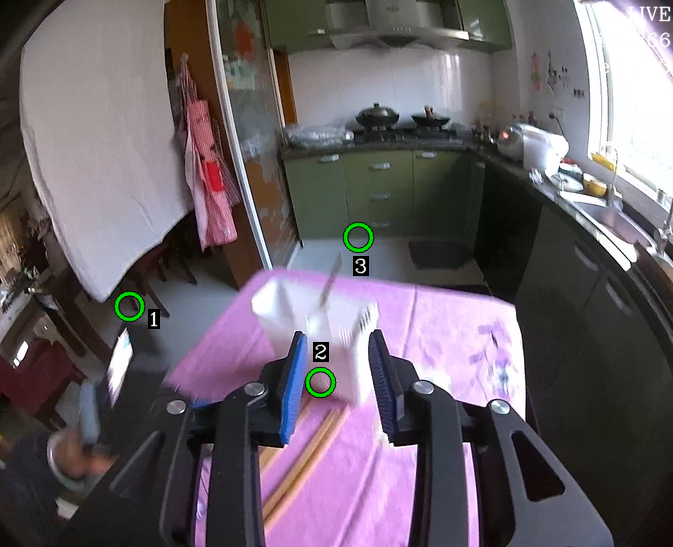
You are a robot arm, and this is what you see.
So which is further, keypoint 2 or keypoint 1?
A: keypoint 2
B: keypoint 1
B

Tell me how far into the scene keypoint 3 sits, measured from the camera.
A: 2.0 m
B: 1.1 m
A

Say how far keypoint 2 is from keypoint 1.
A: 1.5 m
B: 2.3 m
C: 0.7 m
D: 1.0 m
B

